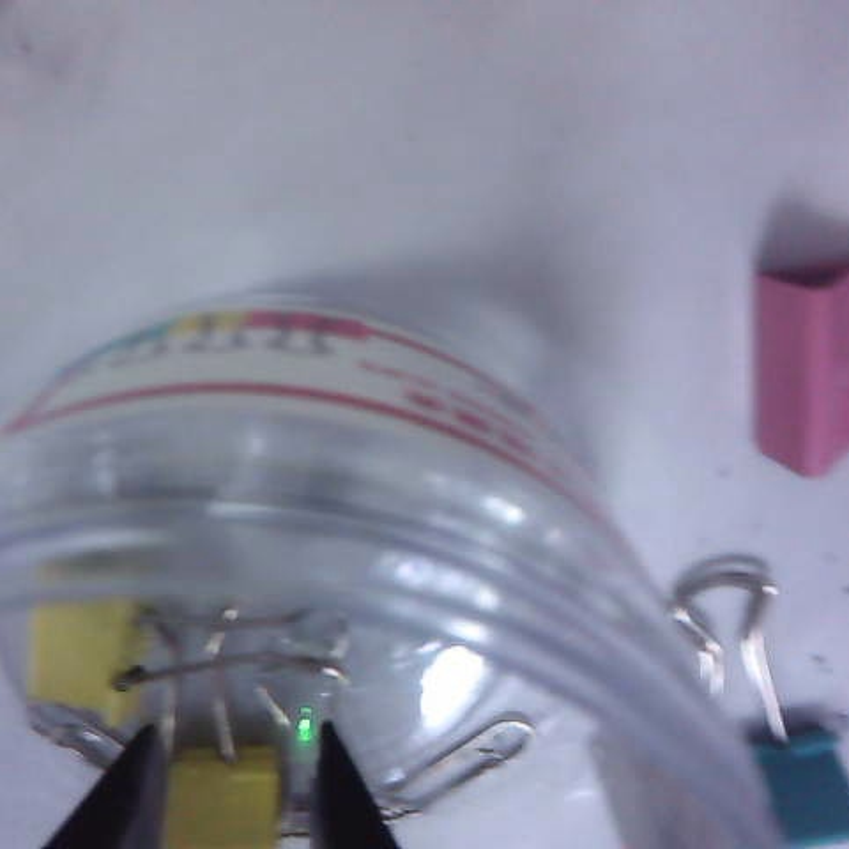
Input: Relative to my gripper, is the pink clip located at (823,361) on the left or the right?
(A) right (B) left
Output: (A)
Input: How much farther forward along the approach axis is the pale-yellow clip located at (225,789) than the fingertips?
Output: 1.9 centimetres
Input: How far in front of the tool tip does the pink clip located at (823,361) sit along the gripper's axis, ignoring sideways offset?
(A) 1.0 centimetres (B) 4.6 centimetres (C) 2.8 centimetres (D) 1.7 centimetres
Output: (C)
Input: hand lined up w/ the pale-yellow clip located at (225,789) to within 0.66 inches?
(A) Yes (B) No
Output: (B)
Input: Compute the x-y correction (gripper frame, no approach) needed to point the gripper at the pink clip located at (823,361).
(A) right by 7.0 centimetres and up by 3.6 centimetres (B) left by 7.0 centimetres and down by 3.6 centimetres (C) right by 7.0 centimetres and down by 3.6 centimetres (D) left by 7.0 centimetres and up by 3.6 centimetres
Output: (A)
